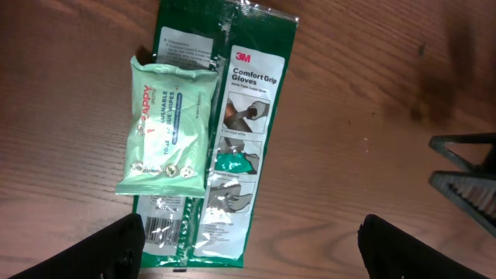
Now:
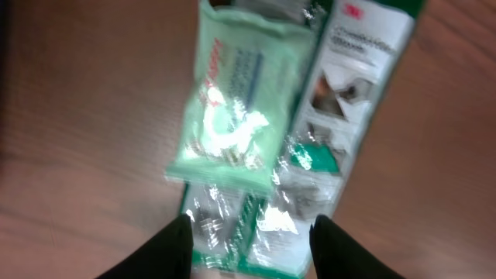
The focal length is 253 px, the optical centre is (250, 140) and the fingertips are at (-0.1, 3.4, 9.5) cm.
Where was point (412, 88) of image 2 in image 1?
[296, 103]
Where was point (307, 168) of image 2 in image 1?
[229, 171]
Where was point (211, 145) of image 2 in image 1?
[151, 163]
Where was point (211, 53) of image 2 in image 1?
[143, 95]
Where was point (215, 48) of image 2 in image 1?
[145, 92]
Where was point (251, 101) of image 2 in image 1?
[177, 126]
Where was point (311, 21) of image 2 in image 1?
[215, 65]
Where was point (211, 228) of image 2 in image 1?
[160, 231]
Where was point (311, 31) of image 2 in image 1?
[216, 72]
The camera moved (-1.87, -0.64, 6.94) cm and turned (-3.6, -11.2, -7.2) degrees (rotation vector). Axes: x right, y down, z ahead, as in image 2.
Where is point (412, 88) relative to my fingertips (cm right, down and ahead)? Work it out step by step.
Same point in image 1: (296, 103)
Lens distortion: small
With the camera's turn undone = (296, 103) rotated by (3.6, 11.2, 7.2) degrees = (356, 94)
Parallax in x = 356 - 412 = -56 px
Pixels from centre = 356 - 250 = 106 px
Depth = (focal length * move right - pixels from centre * move ahead) / parallax = (253 * (-1.87) - 106 * 6.94) / (-56) = (-473.11 - 735.64) / (-56) = -1208.75 / (-56) = 21.6 cm
Right of the camera ~ 14.0 cm
Down from the camera ~ -4.4 cm
From the fingertips = (right, down, depth) - fingertips = (14.0, -4.4, 21.6) - (-0.1, 3.4, 9.5) = (14.1, -7.8, 12.1) cm
Would closing now pinch that exact spot? no
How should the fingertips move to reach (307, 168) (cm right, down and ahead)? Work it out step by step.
Same point in image 1: (229, 171)
Lens distortion: small
With the camera's turn undone = (229, 171) rotated by (3.6, 11.2, 7.2) degrees = (276, 155)
Parallax in x = 276 - 307 = -31 px
Pixels from centre = 276 - 250 = 26 px
Depth = (focal length * move right - pixels from centre * move ahead) / parallax = (253 * (-1.87) - 26 * 6.94) / (-31) = (-473.11 - 180.44) / (-31) = -653.55 / (-31) = 21.1 cm
Right of the camera = (x - centre x) * depth / focal length = (307 - 250) * 21.1 / 253 = 4.8 cm
Down from the camera = (y - centre y) * depth / focal length = (168 - 140) * 21.1 / 253 = 2.3 cm
From the fingertips = (right, down, depth) - fingertips = (4.8, 2.3, 21.1) - (-0.1, 3.4, 9.5) = (4.9, -1.1, 11.6) cm
Would closing now pinch that exact spot? no
